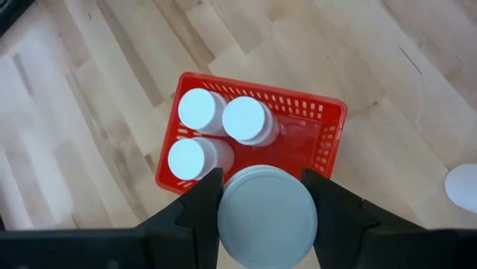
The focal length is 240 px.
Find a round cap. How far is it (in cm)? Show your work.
Location: (267, 220)
Endpoints: (218, 217), (316, 217)
Span in pixels = 316 − 218 = 98 px
True span ≈ 3.4 cm
Distance = focal length × true span ÷ span in pixels = 240 × 3.4 ÷ 98 = 8.3 cm
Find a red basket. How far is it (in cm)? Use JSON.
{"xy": [310, 114], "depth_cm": 22.9}
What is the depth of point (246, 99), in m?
0.193
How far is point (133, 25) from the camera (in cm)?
32.4
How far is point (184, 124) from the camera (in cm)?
20.4
